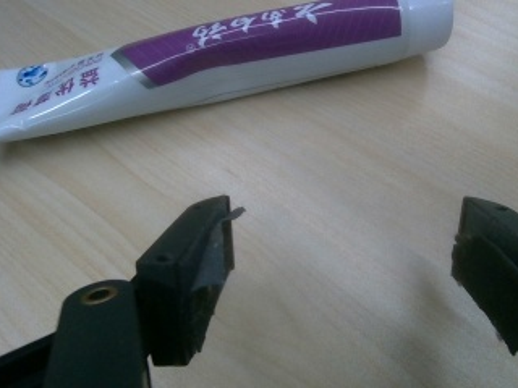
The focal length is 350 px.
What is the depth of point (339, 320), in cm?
11.8
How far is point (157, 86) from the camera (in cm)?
13.6
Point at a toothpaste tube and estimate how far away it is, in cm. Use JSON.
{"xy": [246, 54], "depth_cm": 13.6}
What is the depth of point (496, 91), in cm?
16.0
